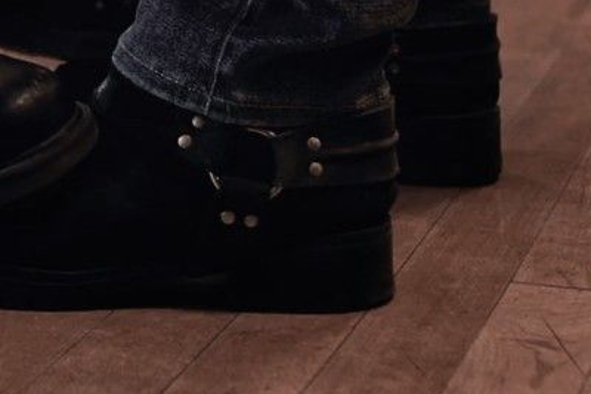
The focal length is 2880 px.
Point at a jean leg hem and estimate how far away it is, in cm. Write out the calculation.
Location: (240, 105)
Endpoints: (115, 67), (387, 105)
Span in the image = sqrt((387 - 115)^2 + (105 - 67)^2) = 275 px
Actual span ≈ 14.5 cm
Distance from the camera = focal length * actual span / span in the image = 2880 * 14.5 / 275 = 151.9 cm
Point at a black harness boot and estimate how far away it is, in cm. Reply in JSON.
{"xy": [170, 220], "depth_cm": 153.8}
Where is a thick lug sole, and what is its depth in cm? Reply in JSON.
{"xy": [36, 288], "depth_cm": 153.9}
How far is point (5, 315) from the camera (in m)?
1.531
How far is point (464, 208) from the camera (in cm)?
173.3
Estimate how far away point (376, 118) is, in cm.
154.3
